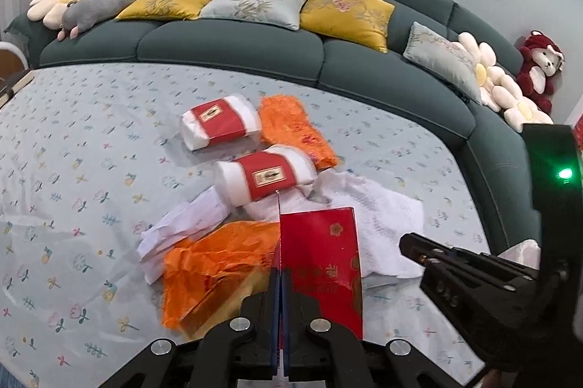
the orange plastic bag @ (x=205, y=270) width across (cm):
5.2
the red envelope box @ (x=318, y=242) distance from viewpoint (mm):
147
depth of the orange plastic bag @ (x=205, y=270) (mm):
195
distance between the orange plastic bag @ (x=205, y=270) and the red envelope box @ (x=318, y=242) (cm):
10.0
